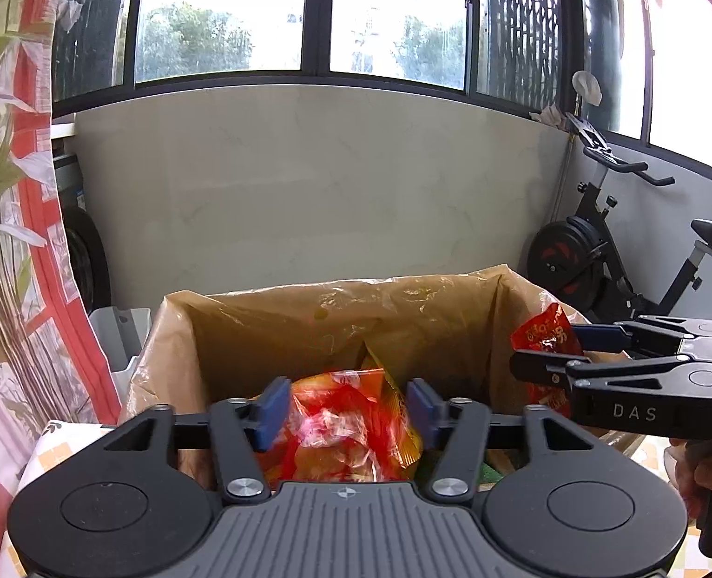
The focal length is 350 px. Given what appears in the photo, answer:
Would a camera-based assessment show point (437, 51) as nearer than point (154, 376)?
No

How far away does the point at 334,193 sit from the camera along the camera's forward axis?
1.280 metres

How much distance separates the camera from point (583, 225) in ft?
4.222

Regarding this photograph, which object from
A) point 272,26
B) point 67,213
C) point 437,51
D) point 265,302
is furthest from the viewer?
point 437,51

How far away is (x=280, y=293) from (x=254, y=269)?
1.087m

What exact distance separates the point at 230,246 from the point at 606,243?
1.538 metres

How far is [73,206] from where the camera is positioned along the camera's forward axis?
2.570 feet

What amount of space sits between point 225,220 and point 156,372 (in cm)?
111.4

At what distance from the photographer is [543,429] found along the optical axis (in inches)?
3.03

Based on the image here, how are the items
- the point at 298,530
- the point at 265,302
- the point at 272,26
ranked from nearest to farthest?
the point at 298,530
the point at 265,302
the point at 272,26

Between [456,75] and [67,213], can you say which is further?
[456,75]

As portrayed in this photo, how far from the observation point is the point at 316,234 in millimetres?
1325

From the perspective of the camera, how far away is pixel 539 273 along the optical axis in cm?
158.4

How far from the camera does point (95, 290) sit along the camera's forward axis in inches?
36.90

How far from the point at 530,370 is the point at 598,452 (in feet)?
0.405

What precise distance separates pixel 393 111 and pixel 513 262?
40.86 inches

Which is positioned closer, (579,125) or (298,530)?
(298,530)

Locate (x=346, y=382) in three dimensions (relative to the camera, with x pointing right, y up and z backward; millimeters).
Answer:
(-6, -62, -225)

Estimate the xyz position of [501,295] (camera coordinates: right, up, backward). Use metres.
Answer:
(0.132, -0.005, -0.295)

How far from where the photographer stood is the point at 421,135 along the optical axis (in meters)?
1.287

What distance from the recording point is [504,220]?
5.259 feet

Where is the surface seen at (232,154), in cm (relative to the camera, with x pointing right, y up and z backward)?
(-42.6, 47.0, -108.6)

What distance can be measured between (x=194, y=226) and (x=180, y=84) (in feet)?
1.804
